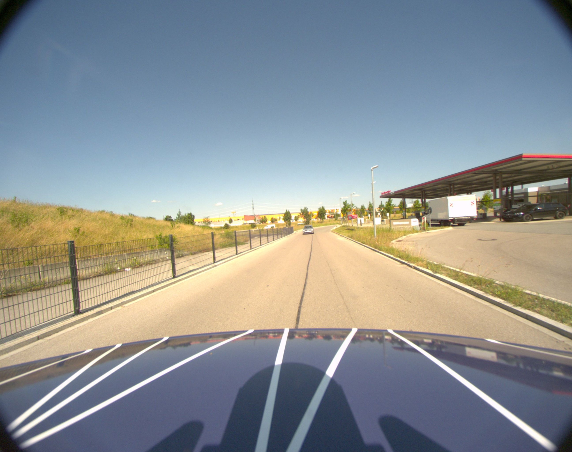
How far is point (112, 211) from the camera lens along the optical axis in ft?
83.5

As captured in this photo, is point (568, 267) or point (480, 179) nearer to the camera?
point (568, 267)

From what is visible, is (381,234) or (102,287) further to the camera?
(381,234)

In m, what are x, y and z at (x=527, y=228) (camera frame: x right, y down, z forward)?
(18.45, 0.03, 15.43)

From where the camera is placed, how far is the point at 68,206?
21.6 metres

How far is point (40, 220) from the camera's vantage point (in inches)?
579

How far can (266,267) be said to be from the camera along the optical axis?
8.26 m

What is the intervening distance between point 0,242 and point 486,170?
38.2m

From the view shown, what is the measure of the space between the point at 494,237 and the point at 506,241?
1808mm

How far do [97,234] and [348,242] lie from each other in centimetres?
1840

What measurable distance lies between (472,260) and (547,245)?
4.92 metres

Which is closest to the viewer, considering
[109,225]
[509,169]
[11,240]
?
[11,240]

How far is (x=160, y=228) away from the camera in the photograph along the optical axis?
77.1ft

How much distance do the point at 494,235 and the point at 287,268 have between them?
47.9 ft

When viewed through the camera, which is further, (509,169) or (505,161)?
(509,169)

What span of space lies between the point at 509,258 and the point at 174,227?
90.8 feet

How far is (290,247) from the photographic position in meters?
15.1

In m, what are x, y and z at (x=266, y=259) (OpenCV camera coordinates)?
(-1.02, 1.57, 10.16)

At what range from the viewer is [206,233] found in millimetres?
27415

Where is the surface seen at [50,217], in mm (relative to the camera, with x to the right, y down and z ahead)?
(-18648, -832, 15855)

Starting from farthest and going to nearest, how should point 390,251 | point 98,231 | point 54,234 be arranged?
1. point 98,231
2. point 54,234
3. point 390,251

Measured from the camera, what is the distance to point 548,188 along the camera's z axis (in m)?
36.8

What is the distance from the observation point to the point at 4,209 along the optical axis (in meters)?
14.4
